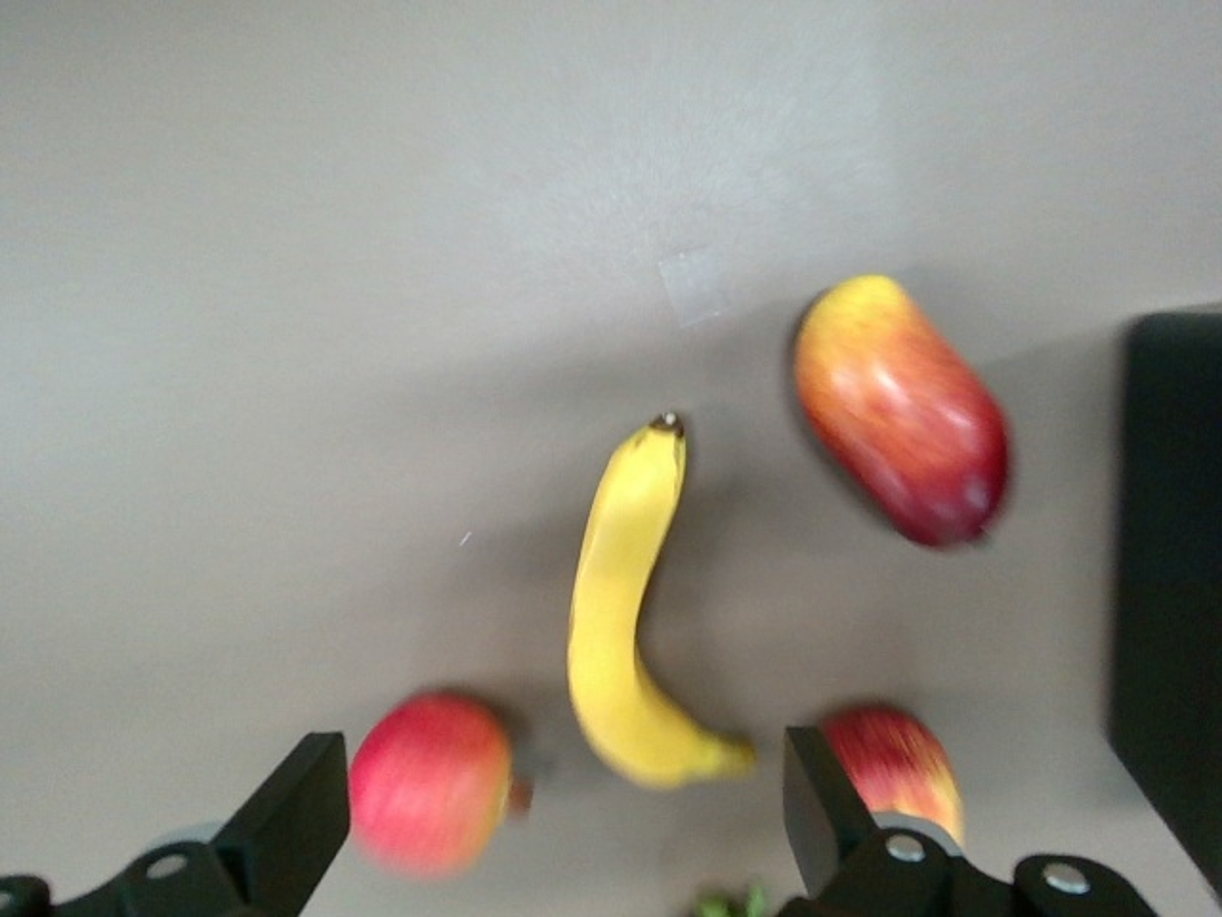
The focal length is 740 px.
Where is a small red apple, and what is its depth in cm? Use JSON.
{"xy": [430, 774], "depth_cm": 33.1}
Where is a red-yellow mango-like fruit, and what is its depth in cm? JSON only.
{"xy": [898, 405], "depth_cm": 27.8}
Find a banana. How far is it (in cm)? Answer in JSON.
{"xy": [638, 730], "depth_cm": 34.7}
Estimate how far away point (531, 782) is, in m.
0.399
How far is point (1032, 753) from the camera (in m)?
0.377
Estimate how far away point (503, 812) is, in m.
0.353
